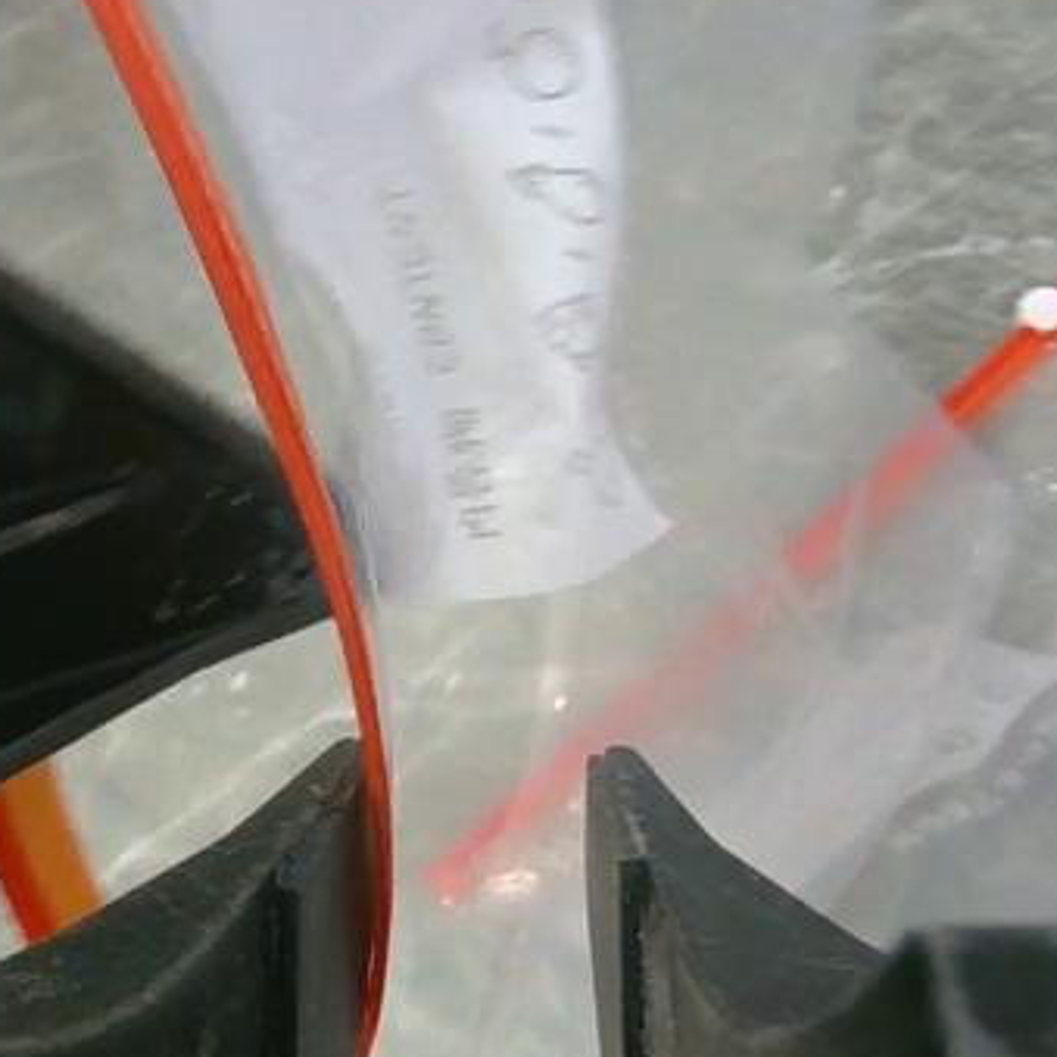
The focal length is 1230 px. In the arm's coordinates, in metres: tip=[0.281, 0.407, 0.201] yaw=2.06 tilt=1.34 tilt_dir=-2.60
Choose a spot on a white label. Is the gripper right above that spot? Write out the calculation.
White label: pixel (403, 38)
Spot straight below the gripper: (652, 998)
Offset right in the picture: about -0.003 m
Offset up in the picture: about 0.073 m
Picture right, in the arm's axes = (cos(yaw), sin(yaw)) = (cos(2.06), sin(2.06)) = (-0.470, 0.883)
Picture up, in the arm's axes = (-sin(yaw), cos(yaw)) = (-0.883, -0.470)
Move = offset right * picture right + offset up * picture up = -0.003 * (-0.470, 0.883) + 0.073 * (-0.883, -0.470) = (-0.063, -0.037) m
Target = tip + move = (0.281, 0.407) + (-0.063, -0.037) = (0.218, 0.370) m
Length of the move = sqrt((-0.063)^2 + (-0.037)^2) = 0.073 m
Lined up (within 0.02 m)? 0.073 >= 0.02, so no
